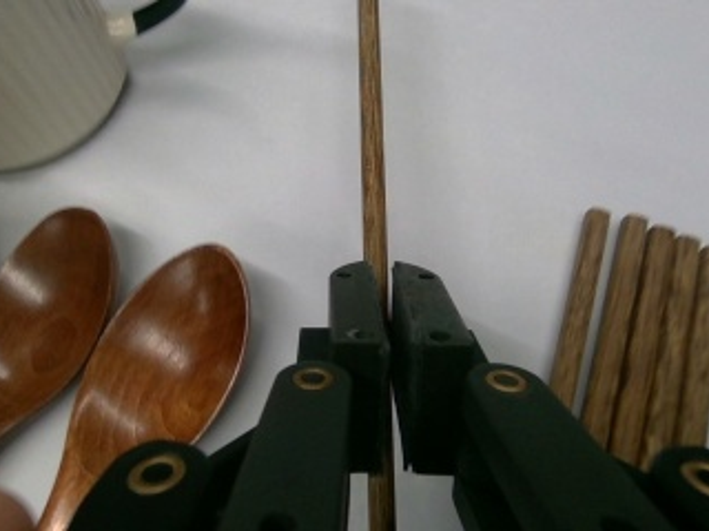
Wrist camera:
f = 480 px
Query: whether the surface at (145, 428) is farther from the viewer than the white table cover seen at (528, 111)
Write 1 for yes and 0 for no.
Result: 0
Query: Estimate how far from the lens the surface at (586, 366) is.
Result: ~133 mm
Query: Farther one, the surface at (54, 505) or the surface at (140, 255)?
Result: the surface at (140, 255)
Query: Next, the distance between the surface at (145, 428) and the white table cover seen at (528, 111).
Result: ~164 mm
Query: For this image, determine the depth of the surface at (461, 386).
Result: ~72 mm
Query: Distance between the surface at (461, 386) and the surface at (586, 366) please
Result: ~78 mm
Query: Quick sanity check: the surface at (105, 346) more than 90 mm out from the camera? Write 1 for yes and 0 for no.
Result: 1
